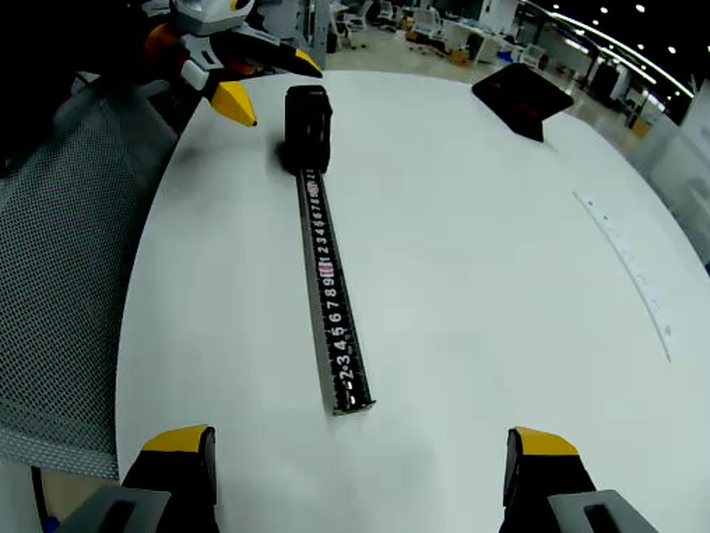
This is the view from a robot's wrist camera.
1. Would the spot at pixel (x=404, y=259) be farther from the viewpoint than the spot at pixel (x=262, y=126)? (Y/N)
N
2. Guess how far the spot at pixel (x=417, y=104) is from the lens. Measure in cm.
40.6 centimeters
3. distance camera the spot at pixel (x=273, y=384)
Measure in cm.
16.9 centimeters
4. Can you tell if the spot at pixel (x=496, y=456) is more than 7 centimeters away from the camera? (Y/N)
Y
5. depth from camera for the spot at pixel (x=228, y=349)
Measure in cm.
17.9 centimeters
